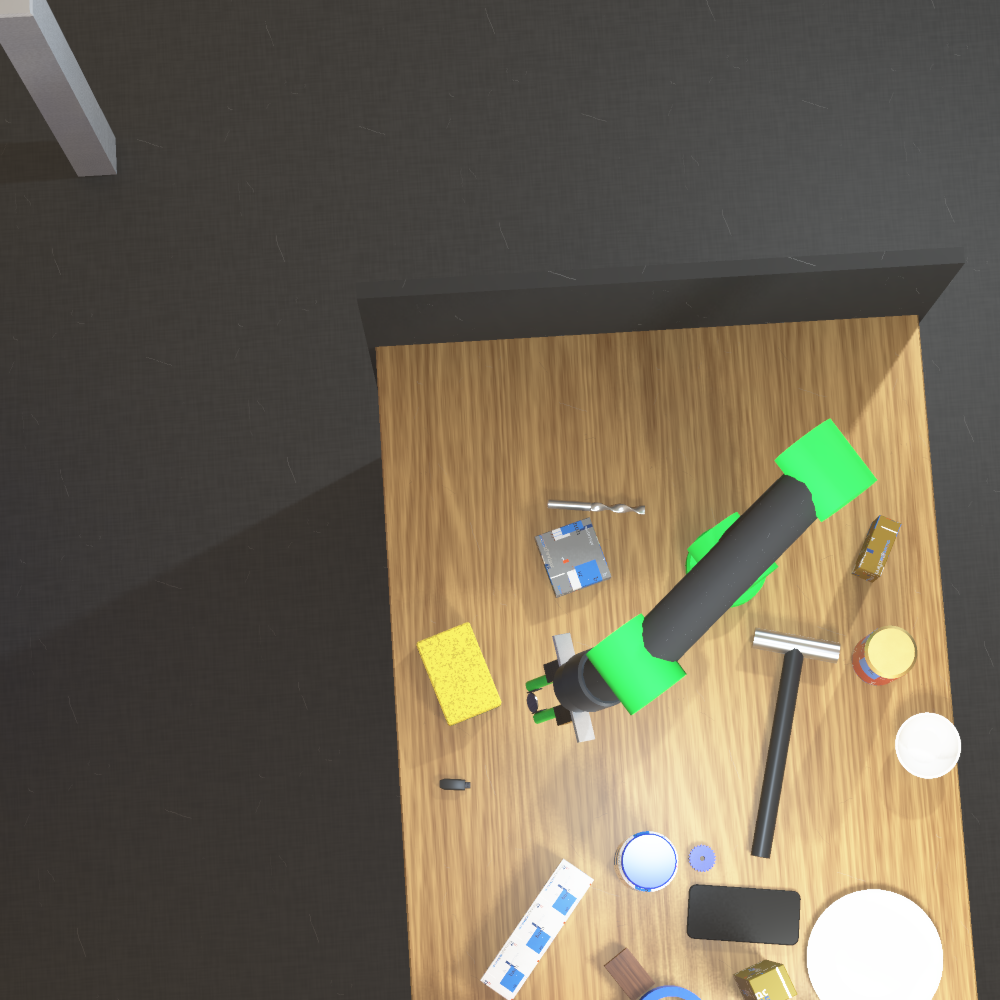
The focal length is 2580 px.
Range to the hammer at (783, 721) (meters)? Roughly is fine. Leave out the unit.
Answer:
3.3
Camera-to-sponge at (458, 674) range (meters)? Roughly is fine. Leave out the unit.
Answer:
3.3
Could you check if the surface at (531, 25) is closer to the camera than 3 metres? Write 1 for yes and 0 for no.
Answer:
0
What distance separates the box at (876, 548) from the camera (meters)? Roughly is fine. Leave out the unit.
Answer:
3.3
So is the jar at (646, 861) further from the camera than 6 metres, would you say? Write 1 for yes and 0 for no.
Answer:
0
